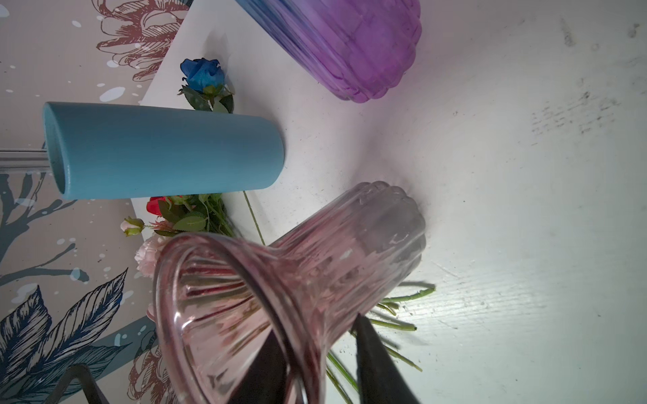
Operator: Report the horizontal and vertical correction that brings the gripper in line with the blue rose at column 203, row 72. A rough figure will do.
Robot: 18cm to the left, then 9cm up
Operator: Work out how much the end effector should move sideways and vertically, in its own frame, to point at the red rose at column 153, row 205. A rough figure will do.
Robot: 30cm to the left, then 11cm down
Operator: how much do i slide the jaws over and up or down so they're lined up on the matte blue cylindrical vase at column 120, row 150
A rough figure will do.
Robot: 16cm to the left, then 4cm up
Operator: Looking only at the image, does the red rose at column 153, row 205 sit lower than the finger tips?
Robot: no
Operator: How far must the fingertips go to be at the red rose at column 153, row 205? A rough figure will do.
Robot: 44cm
